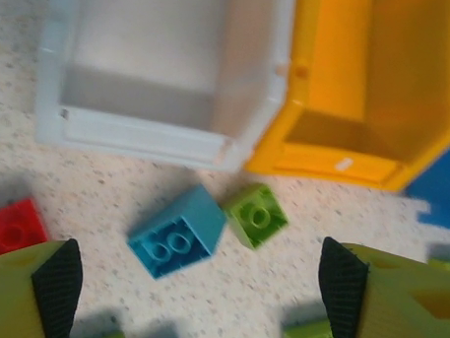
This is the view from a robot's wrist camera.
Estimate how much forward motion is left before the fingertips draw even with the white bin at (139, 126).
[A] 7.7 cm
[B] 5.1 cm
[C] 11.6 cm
C

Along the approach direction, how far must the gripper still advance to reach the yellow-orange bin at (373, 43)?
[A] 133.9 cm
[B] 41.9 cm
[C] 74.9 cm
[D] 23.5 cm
D

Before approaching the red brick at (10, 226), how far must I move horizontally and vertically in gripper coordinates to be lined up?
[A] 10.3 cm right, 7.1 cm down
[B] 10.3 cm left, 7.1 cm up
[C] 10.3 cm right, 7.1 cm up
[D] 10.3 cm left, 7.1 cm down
D

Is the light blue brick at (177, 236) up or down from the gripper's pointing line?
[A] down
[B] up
A

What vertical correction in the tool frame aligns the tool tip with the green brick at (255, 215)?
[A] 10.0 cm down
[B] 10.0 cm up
A

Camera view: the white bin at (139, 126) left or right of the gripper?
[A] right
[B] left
B

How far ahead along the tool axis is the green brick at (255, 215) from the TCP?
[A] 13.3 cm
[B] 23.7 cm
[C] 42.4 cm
A

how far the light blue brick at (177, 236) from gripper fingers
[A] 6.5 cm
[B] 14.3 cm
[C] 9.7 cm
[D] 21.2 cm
B

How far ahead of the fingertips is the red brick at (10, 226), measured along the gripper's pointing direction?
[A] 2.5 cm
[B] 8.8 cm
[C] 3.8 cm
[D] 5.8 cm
B

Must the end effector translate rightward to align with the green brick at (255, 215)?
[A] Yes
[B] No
A

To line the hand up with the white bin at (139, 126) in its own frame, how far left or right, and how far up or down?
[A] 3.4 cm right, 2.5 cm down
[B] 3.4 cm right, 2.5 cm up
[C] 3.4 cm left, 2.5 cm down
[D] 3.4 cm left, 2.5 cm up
C

